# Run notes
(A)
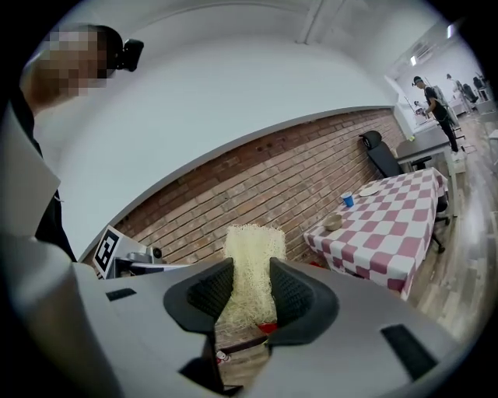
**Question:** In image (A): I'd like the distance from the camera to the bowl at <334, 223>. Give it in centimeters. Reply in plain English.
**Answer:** Estimated at 53.7 cm.

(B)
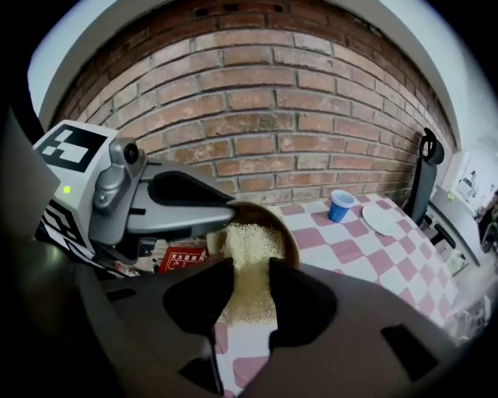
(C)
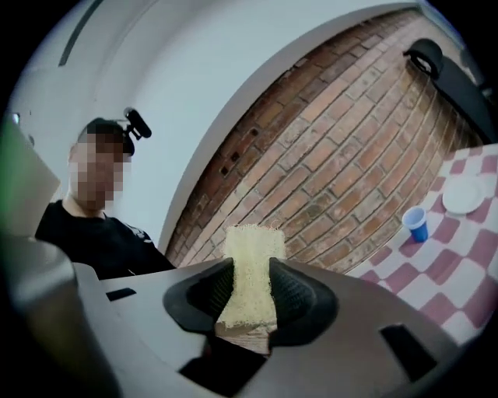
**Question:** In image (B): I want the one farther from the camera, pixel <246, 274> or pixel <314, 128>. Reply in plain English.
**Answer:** Pixel <314, 128>.

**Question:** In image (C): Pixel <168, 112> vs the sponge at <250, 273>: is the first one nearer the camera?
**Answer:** no

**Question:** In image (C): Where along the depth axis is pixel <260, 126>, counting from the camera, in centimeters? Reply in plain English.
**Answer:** I'd estimate 40.3 cm.

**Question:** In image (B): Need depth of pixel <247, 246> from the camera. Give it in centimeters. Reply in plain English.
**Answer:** 10.8 cm, roughly.

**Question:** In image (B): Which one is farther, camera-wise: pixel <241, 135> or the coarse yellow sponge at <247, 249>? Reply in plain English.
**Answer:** Looks like pixel <241, 135>.

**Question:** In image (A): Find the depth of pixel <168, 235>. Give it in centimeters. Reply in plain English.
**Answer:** Depth: 65.3 cm.

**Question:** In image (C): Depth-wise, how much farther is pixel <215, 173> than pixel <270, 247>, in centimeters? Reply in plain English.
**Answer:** 40.5 cm, approximately.

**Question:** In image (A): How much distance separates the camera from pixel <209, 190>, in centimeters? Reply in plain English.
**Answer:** It's roughly 70.3 cm from the lens.

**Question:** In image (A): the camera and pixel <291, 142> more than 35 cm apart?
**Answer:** yes

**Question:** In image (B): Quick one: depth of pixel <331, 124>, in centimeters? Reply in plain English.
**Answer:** Depth: 27.8 cm.

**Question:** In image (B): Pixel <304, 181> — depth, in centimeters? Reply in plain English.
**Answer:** It's 38.8 cm away.

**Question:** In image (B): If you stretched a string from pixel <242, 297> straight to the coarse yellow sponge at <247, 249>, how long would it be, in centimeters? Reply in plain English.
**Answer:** I'd say 4.6 cm.

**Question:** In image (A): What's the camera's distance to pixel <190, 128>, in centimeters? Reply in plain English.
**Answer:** Roughly 55.6 cm from the viewpoint.

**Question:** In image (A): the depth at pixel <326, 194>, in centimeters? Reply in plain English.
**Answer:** Looks like 77.6 cm.

